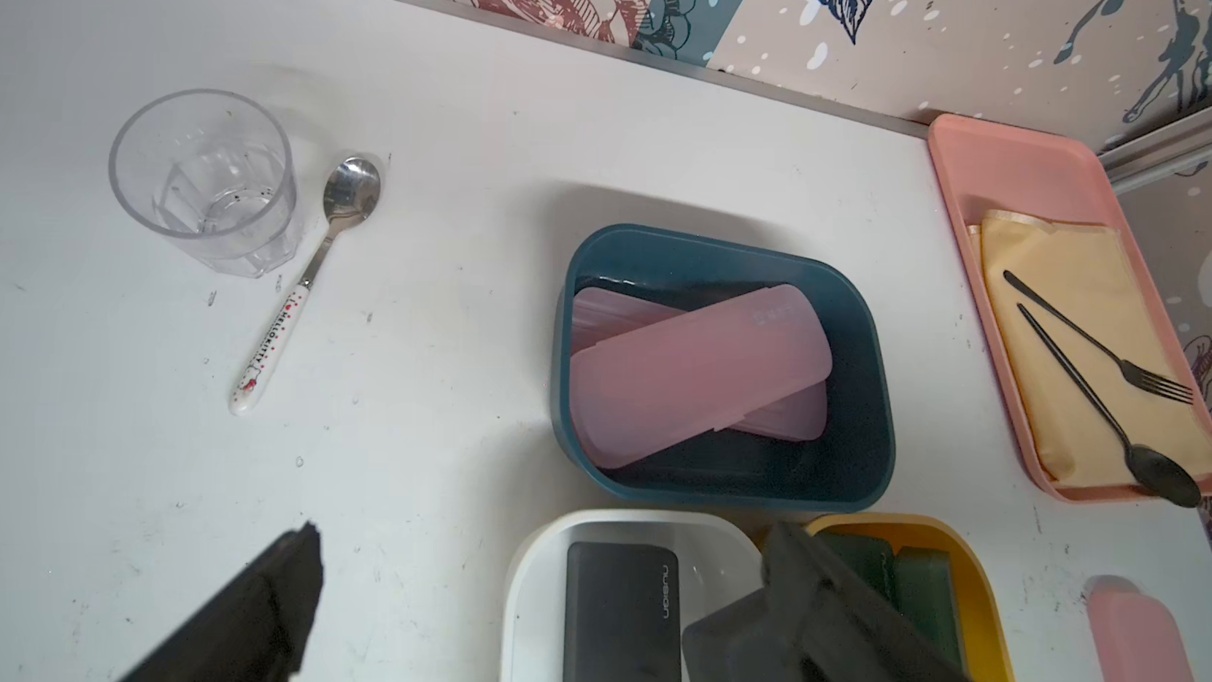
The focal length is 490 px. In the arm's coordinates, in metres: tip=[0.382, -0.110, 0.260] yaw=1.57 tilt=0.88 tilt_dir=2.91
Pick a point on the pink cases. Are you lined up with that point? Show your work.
Pink cases: at (697, 374)
Spot straight below the gripper: (439, 498)
Gap right in the picture ≈ 0.171 m
Gap up in the picture ≈ 0.076 m
Picture right, in the arm's axes = (cos(yaw), sin(yaw)) = (cos(1.57), sin(1.57)) = (0.001, 1.000)
Picture up, in the arm's axes = (-sin(yaw), cos(yaw)) = (-1.000, 0.001)
Move = gap right × picture right + gap up × picture up = 0.171 × (0.001, 1.000) + 0.076 × (-1.000, 0.001) = (-0.076, 0.171) m
Target = tip + move = (0.382, -0.110) + (-0.076, 0.171) = (0.306, 0.061) m
Distance to move = √((-0.076)² + 0.171²) = 0.187 m
Lined up (within 0.02 m)? 0.187 ≥ 0.02, so no
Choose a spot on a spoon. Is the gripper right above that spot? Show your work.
Spoon: at (283, 328)
Spot straight below the gripper: (439, 498)
Gap right in the picture ≈ -0.107 m
Gap up in the picture ≈ 0.096 m
Picture right, in the arm's axes = (cos(yaw), sin(yaw)) = (cos(1.57), sin(1.57)) = (0.001, 1.000)
Picture up, in the arm's axes = (-sin(yaw), cos(yaw)) = (-1.000, 0.001)
Move = gap right × picture right + gap up × picture up = -0.107 × (0.001, 1.000) + 0.096 × (-1.000, 0.001) = (-0.096, -0.107) m
Target = tip + move = (0.382, -0.110) + (-0.096, -0.107) = (0.286, -0.217) m
Distance to move = √((-0.096)² + (-0.107)²) = 0.144 m
Lined up (within 0.02 m)? 0.144 ≥ 0.02, so no
